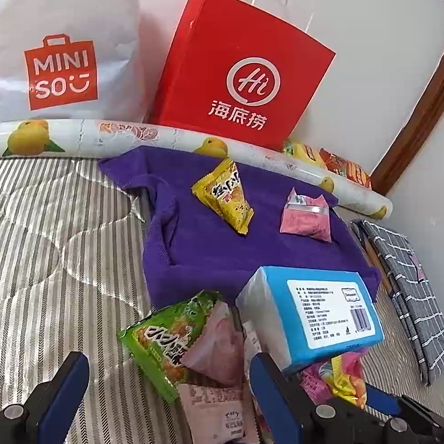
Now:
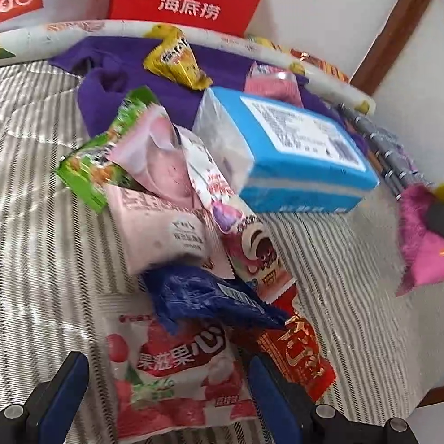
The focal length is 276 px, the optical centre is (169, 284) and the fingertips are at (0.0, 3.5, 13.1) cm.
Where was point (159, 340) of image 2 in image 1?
out of view
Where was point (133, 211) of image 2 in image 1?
[199, 410]
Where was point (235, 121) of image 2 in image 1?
[279, 311]
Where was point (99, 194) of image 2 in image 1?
[170, 386]
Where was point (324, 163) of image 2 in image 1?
[343, 345]
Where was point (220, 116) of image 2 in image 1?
[268, 304]
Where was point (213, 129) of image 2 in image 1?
[260, 313]
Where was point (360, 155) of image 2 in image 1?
[373, 315]
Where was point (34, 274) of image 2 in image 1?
[114, 441]
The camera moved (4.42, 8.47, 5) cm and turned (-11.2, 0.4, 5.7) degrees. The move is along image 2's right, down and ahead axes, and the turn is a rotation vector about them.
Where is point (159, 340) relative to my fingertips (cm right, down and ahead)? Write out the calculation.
In image 1: out of view, so can't triangulate
Estimated depth ~ 12.9 cm
Right of the camera = (x - centre x) * depth / focal length = (159 - 169) * 12.9 / 276 = -0.5 cm
Down from the camera = (y - centre y) * depth / focal length = (340 - 284) * 12.9 / 276 = 2.6 cm
From the fingertips = (right, down, depth) - fingertips = (-0.5, 2.6, 12.9) - (0.0, 3.5, 13.1) = (-0.5, -0.9, -0.2) cm
Between the fingers? yes
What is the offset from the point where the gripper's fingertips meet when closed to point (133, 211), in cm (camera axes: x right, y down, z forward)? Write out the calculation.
In image 1: (199, 410)
Lens distortion: too large to triangulate
Estimated depth ~ 13.7 cm
Right of the camera = (x - centre x) * depth / focal length = (133 - 169) * 13.7 / 276 = -1.8 cm
Down from the camera = (y - centre y) * depth / focal length = (211 - 284) * 13.7 / 276 = -3.6 cm
From the fingertips = (right, down, depth) - fingertips = (-1.8, -3.6, 13.7) - (0.0, 3.5, 13.1) = (-1.8, -7.1, 0.6) cm
Between the fingers? no
